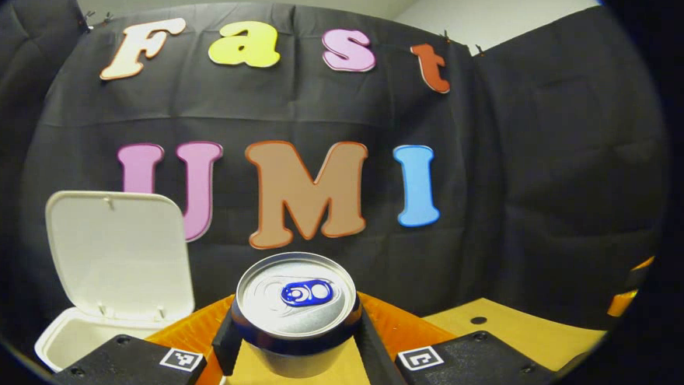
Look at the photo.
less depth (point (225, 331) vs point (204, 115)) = point (225, 331)
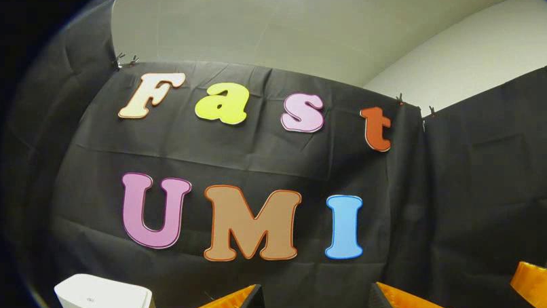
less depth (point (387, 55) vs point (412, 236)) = point (412, 236)
